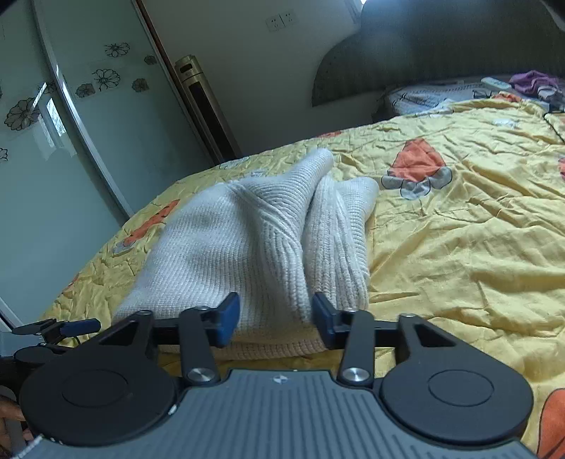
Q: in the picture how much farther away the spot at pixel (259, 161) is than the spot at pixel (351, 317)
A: ~58.3 cm
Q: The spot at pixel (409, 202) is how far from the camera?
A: ~28.5 cm
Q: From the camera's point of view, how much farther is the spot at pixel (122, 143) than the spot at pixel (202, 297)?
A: ~84.8 cm
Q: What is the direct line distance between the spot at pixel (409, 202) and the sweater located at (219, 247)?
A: ~22.2 cm
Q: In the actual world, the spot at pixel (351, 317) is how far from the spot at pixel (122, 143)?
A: ~132.9 cm
